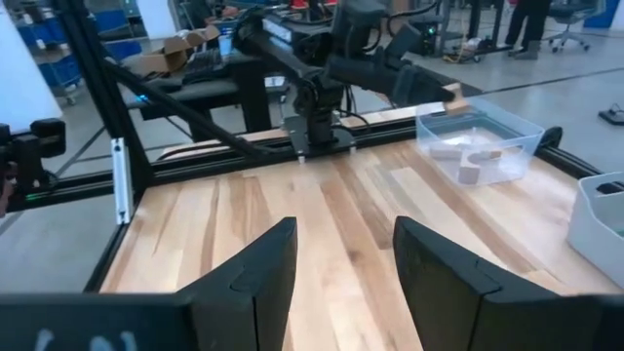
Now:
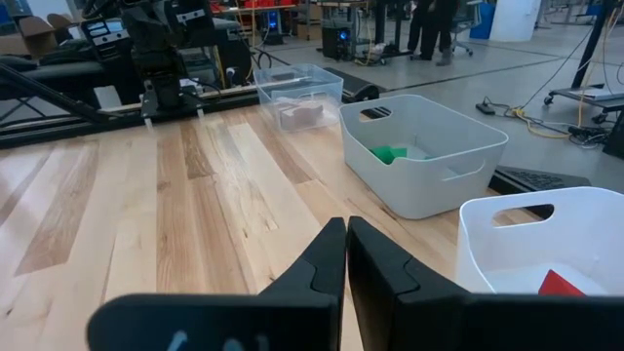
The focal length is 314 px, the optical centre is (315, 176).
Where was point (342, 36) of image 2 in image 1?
[431, 31]
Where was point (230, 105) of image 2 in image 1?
[382, 141]
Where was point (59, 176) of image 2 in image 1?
[239, 227]
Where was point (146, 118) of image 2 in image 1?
[301, 155]
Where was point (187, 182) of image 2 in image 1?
[380, 254]
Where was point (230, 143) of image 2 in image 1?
[404, 197]
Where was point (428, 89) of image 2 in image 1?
[532, 91]
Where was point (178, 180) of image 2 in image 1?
[369, 250]
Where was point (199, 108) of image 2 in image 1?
[352, 145]
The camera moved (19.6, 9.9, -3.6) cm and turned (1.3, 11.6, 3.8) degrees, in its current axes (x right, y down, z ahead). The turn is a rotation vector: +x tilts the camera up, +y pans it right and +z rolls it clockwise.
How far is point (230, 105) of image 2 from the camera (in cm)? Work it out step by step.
In image 1: (382, 141)
Lens distortion: small
Corrected for the turn = (382, 141) rotated by (-1.3, -11.6, -3.8) degrees = (315, 147)
Shift in x = 315 - 230 = 85 px
Pixels from centre = 315 - 315 = 0 px
Depth = (focal length × move right - pixels from centre × move ahead) / shift = (314 × 19.6 - 0 × (-3.6)) / 85 = (6154.4 - 0) / 85 = 6154.4 / 85 = 72.4 cm
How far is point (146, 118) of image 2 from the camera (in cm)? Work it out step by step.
In image 1: (301, 155)
Lens distortion: small
Corrected for the turn = (301, 155) rotated by (-1.3, -11.6, -3.8) degrees = (235, 165)
Shift in x = 235 - 146 = 89 px
Pixels from centre = 235 - 315 = -80 px
Depth = (focal length × move right - pixels from centre × move ahead) / shift = (314 × 19.6 - (-80) × (-3.6)) / 89 = (6154.4 - 288) / 89 = 5866.4 / 89 = 65.9 cm
